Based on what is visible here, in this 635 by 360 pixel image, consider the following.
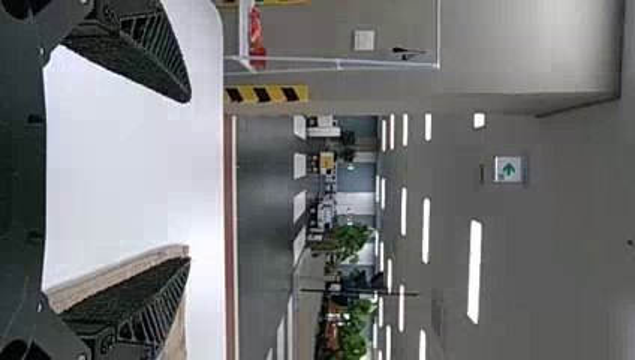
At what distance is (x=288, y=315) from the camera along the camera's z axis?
19.772 feet

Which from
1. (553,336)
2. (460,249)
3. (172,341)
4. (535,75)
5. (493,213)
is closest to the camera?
(172,341)

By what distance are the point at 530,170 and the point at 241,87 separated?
252.7 centimetres

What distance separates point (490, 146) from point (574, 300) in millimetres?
1828

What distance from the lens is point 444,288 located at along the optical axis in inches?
205.31

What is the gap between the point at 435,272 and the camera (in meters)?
5.743

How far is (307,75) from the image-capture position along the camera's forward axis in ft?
6.821

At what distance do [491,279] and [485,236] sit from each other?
0.478m

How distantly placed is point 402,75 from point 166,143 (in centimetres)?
184.5

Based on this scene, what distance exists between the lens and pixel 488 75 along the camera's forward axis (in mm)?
1980

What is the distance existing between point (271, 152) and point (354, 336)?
28.520ft

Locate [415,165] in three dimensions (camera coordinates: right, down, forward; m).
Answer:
(2.267, -0.298, 7.507)

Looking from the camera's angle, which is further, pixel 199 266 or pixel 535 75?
pixel 535 75

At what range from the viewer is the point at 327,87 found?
6.869 ft

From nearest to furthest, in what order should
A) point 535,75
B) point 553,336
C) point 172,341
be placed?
point 172,341
point 535,75
point 553,336

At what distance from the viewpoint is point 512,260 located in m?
3.105

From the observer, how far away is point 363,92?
81.99 inches

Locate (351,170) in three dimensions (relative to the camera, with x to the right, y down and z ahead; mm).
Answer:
(1263, -315, 12236)

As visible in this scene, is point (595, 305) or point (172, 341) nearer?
point (172, 341)

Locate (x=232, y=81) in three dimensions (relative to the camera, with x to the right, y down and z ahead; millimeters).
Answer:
(-554, -633, 2117)

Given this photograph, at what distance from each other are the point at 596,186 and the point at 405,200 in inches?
254.69

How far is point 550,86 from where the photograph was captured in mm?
1948

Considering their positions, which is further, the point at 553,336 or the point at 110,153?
the point at 553,336
